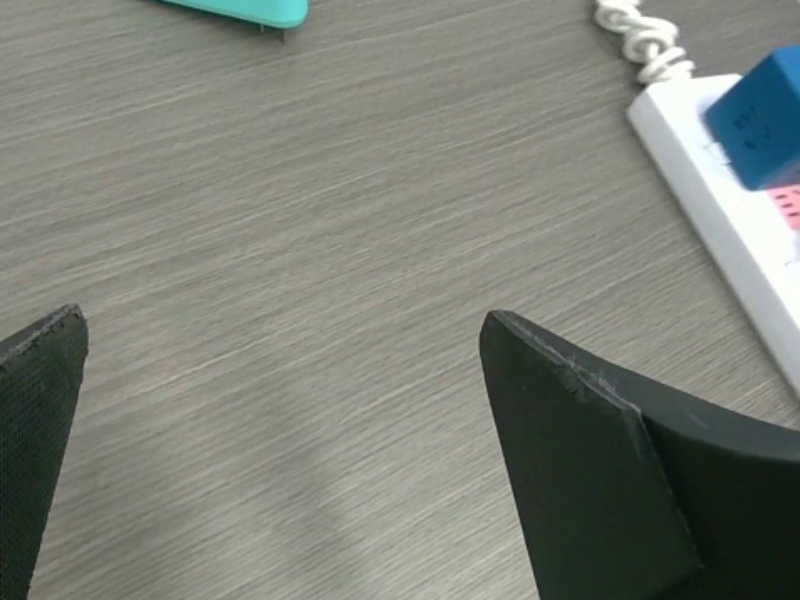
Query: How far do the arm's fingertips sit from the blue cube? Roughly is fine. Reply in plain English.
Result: The blue cube is 355 mm away.
